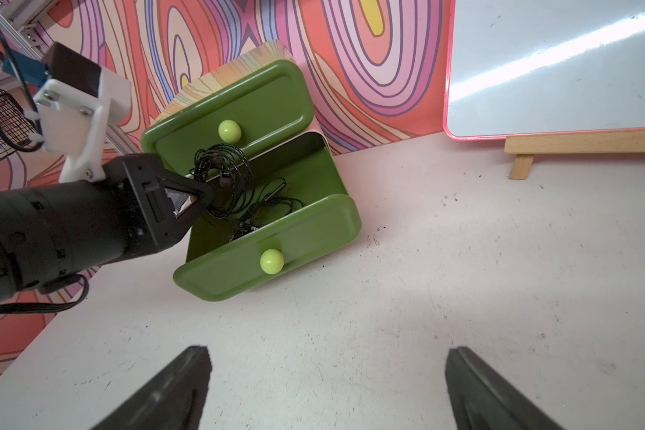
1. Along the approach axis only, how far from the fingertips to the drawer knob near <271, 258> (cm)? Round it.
15 cm
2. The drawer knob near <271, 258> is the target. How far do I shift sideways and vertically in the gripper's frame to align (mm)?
64 mm left, 60 mm down
